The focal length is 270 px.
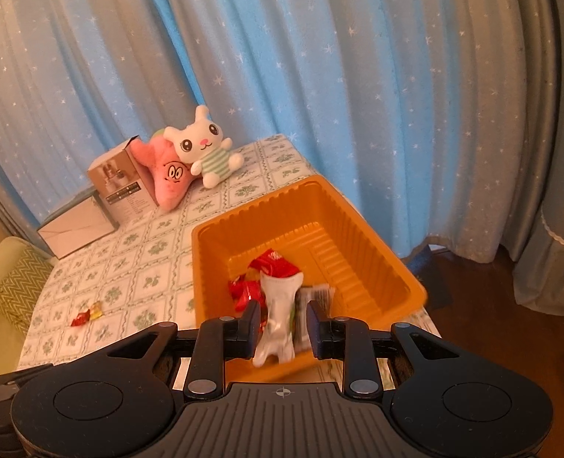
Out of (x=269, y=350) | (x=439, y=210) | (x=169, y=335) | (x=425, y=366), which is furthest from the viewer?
(x=439, y=210)

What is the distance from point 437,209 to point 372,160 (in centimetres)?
41.7

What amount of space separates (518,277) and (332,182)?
0.953 m

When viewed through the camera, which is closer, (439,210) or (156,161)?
(156,161)

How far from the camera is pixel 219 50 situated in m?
0.635

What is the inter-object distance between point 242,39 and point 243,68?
3.57 inches

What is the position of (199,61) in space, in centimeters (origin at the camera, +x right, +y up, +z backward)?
(-22.9, 47.0, -64.9)

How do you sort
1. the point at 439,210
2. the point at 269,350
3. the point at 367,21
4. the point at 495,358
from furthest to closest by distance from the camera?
1. the point at 439,210
2. the point at 495,358
3. the point at 367,21
4. the point at 269,350

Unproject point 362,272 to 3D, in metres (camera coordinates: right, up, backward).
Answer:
(0.096, -0.051, -0.316)

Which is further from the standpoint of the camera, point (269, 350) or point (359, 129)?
point (359, 129)

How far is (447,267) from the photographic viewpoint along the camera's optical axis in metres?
1.129

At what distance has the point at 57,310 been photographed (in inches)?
18.66

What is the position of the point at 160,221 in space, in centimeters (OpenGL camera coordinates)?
(-28.4, 2.1, -60.8)

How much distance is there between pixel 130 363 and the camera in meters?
0.059

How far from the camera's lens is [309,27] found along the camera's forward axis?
631mm

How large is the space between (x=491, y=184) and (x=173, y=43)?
117.1 cm

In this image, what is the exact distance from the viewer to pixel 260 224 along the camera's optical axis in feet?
1.390

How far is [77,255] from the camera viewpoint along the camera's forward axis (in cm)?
64.1

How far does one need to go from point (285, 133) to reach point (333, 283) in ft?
2.077

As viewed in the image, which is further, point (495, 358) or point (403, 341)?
point (495, 358)

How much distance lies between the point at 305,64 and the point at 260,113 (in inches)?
8.11

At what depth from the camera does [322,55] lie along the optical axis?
2.255ft

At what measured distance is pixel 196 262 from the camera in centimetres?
35.0
